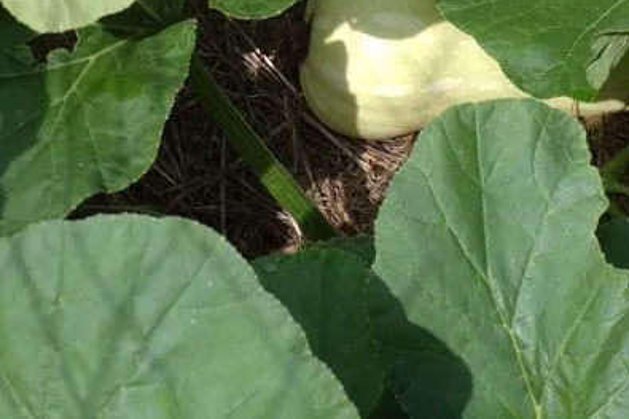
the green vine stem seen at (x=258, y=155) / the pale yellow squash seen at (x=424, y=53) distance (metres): 0.15
